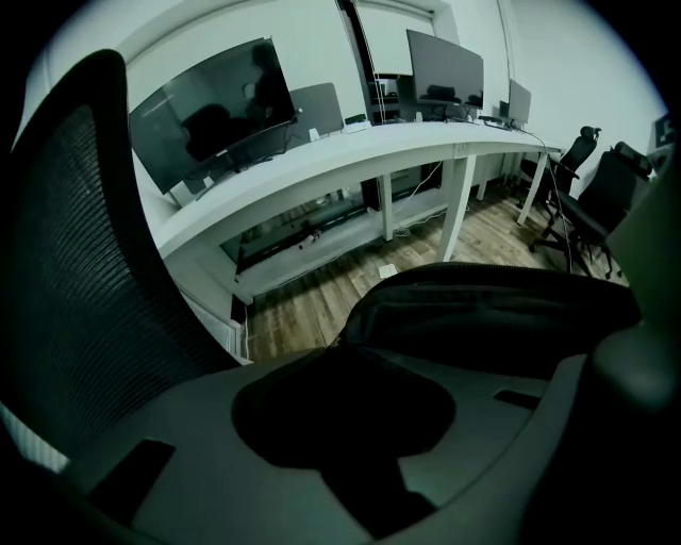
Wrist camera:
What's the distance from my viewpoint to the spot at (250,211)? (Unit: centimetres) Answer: 26 cm
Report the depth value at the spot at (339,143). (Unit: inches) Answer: 14 in
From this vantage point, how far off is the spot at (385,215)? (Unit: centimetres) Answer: 108 cm
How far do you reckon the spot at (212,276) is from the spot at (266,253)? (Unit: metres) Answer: 0.56 m
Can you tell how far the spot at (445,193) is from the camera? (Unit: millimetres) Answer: 1483 mm
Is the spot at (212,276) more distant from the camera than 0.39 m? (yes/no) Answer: yes
